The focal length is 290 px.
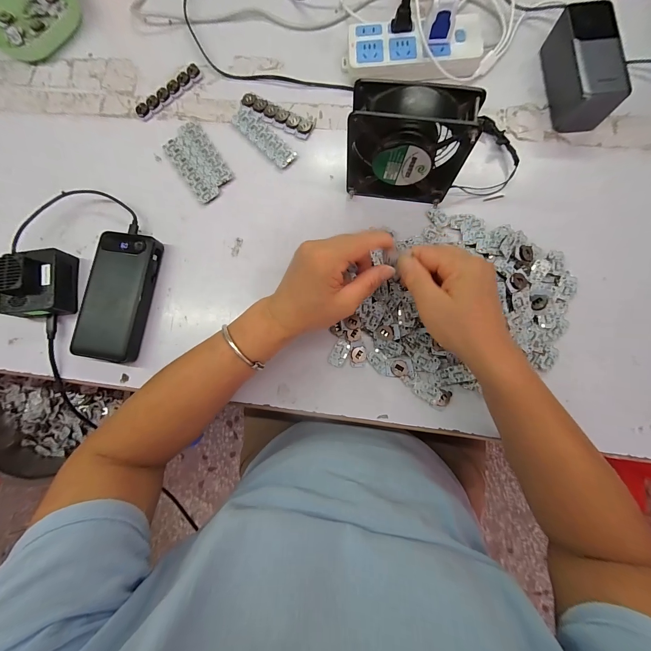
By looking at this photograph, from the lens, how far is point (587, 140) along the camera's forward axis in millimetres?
369

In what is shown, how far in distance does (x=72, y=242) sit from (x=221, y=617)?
1.565 feet

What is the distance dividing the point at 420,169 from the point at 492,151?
0.143 meters

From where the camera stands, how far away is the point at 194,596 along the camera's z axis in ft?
0.597

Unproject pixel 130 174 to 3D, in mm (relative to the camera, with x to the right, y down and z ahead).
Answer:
(-270, -209, 403)

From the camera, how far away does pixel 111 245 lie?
36.1 centimetres

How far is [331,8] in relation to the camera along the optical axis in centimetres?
42.2

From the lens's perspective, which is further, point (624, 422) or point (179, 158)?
point (179, 158)

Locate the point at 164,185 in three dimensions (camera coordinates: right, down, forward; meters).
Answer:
(-0.220, -0.192, 0.398)

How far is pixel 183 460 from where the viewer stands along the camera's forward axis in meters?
1.086

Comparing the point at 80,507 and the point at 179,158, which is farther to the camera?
the point at 179,158

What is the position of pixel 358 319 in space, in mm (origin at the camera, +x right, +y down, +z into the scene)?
(38, -7, 333)

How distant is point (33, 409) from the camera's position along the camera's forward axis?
619 mm

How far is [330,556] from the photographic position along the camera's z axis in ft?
0.743

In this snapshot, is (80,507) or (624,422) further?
(624,422)

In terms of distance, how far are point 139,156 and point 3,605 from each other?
0.470 metres

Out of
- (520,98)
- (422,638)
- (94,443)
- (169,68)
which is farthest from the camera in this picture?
(169,68)

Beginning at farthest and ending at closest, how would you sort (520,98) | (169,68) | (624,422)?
1. (169,68)
2. (520,98)
3. (624,422)

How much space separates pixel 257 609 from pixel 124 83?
2.111 feet

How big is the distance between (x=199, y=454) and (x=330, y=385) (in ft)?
3.166

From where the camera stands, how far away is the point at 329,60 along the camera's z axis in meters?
0.415

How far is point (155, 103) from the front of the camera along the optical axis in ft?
1.361

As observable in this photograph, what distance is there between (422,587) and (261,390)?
22.8cm
